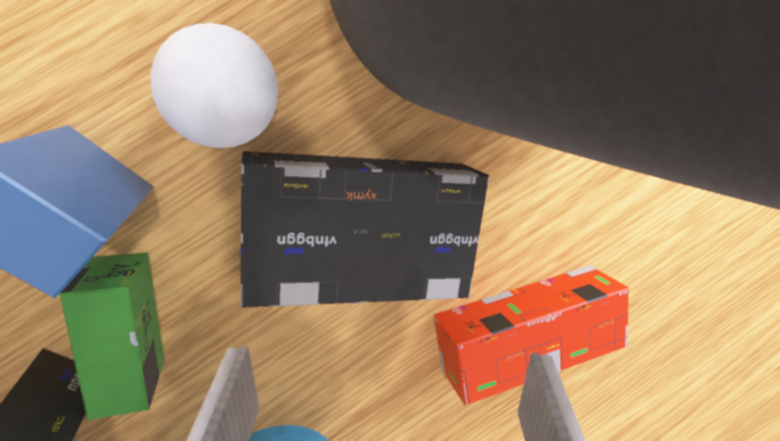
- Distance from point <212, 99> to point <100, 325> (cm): 9.2
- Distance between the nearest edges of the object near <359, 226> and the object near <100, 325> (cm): 3.7
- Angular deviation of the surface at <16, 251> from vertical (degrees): 90
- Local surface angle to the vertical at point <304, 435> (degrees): 4
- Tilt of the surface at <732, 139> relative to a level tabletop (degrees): 90
